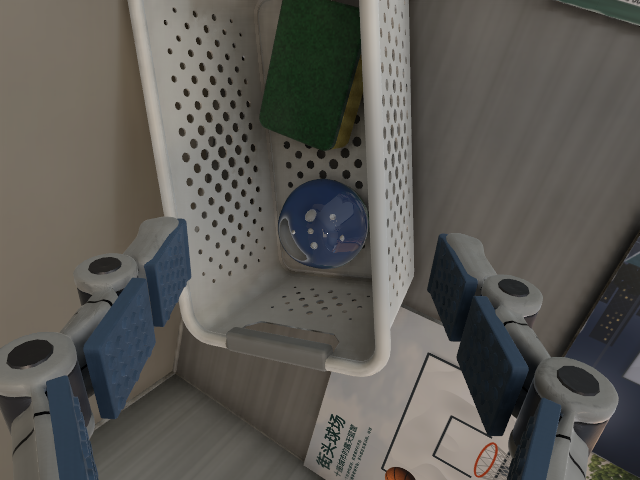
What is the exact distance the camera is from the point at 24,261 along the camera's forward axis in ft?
0.971

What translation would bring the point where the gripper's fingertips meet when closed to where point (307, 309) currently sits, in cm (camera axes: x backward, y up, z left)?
(-19.9, -4.3, 0.7)

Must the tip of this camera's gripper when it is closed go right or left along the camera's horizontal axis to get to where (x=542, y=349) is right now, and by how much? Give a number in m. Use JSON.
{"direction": "right", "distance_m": 0.053}

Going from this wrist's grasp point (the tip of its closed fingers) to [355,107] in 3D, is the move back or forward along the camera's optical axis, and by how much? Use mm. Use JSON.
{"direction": "forward", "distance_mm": 184}

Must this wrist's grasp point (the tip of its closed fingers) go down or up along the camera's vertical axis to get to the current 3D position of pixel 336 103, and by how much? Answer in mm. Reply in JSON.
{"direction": "up", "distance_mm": 104}

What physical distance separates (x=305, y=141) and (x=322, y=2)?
0.297 ft

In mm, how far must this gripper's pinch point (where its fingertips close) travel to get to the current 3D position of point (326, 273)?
248

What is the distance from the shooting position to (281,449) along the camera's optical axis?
469 mm

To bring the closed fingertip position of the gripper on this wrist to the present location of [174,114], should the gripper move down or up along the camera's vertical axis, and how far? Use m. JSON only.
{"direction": "up", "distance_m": 0.094}

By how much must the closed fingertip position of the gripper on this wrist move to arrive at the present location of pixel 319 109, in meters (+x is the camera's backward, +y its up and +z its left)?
(-0.172, 0.102, -0.002)

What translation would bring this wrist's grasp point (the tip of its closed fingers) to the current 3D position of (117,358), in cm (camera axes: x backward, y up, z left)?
(4.1, -1.6, 4.2)

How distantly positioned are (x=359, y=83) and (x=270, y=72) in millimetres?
65

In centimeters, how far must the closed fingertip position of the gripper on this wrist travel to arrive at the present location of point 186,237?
4.2

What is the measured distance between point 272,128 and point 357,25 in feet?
0.309

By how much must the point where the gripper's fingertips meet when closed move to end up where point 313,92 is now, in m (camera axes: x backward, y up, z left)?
(-0.171, 0.113, 0.002)

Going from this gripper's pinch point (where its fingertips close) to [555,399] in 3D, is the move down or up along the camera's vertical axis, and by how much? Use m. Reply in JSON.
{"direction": "down", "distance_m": 0.021}

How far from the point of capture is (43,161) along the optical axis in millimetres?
279

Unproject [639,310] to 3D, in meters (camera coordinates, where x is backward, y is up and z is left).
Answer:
(-0.273, -0.043, -0.196)

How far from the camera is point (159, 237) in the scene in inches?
5.08

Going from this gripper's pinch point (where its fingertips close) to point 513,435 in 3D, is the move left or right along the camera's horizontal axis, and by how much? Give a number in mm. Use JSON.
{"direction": "right", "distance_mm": 46}
